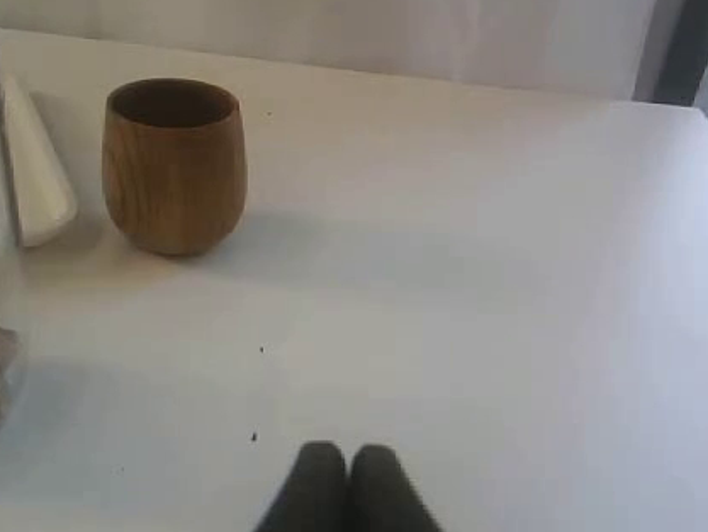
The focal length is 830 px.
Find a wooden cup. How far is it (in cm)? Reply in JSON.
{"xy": [174, 130], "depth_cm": 40.7}
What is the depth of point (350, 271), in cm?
46.4
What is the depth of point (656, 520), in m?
0.33
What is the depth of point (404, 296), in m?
0.45
